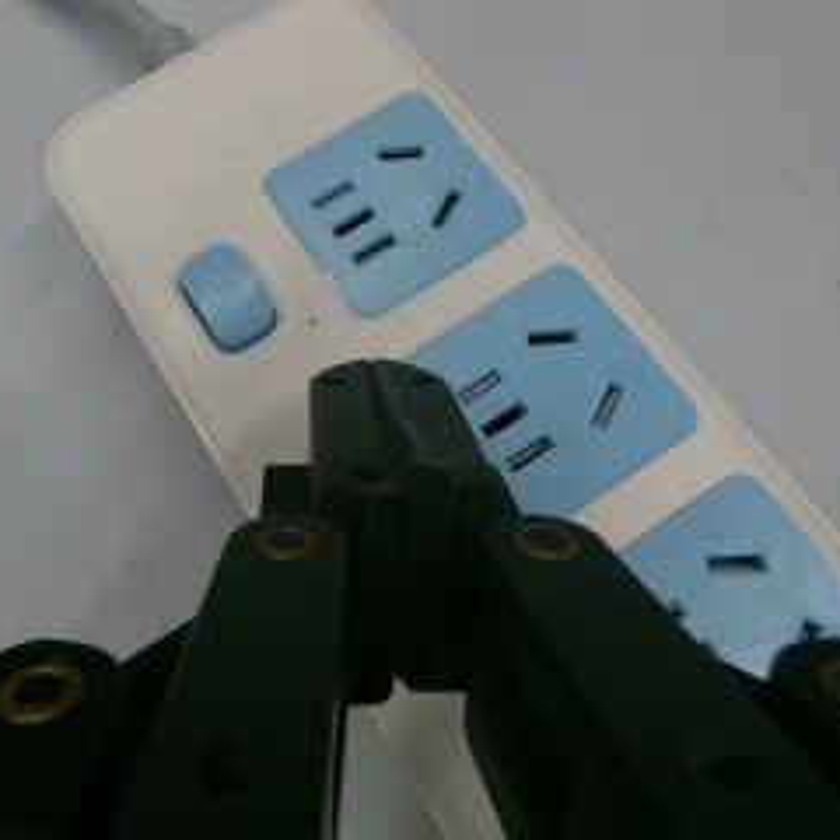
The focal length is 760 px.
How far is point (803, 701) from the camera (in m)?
0.06
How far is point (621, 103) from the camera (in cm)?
17.4
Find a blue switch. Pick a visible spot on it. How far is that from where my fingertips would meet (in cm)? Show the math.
Where the fingertips would meet: at (387, 463), depth ≈ 11.2 cm
Blue switch: at (222, 288), depth ≈ 12.6 cm
Forward = object depth - fingertip depth = 12.6 - 11.2 = 1.4 cm
Right of the fingertips ≈ -2.6 cm
Down from the fingertips ≈ -2.8 cm
Distance = √(forward² + right² + down²) = √(1.4² + (-2.6)² + (-2.8)²) = 4.1 cm
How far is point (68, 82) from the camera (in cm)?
18.4
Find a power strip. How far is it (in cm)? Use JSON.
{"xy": [316, 225], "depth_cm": 13.1}
